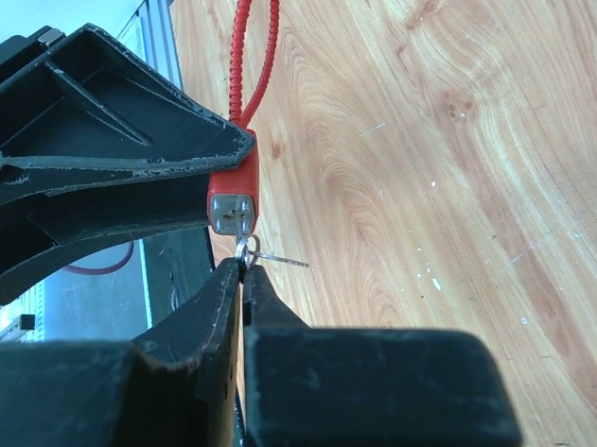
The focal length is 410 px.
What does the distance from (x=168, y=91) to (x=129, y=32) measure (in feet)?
2.088

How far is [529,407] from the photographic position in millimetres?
243

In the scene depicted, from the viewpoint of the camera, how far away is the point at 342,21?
37.4 centimetres

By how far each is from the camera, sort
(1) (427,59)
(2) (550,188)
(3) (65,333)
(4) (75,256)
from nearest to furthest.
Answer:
(4) (75,256) < (2) (550,188) < (1) (427,59) < (3) (65,333)

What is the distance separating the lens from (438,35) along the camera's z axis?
0.314 meters

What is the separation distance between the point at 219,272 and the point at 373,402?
97mm

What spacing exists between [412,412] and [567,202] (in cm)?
26.2

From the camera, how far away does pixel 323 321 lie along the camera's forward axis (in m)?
0.336

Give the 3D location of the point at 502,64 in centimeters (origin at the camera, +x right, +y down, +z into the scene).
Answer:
(13.5, -10.6, 28.2)

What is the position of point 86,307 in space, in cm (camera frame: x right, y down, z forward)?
(-32.9, 13.1, 59.9)

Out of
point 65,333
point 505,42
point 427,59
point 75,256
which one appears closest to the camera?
point 75,256

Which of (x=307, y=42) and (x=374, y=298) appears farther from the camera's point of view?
(x=307, y=42)

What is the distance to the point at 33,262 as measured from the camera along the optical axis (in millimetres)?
162

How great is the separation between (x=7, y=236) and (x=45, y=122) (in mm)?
57

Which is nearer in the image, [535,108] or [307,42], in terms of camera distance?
[535,108]

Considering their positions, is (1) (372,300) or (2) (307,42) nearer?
(1) (372,300)

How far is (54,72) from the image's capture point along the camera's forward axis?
136 mm

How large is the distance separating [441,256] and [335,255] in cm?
8.5

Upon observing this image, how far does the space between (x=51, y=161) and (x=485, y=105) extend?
268 mm

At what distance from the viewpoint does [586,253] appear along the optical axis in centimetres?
23.9

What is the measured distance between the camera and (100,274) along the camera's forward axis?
58.3 centimetres

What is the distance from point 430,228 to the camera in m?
0.295

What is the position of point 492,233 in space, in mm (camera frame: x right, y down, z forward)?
(122, 7, 269)
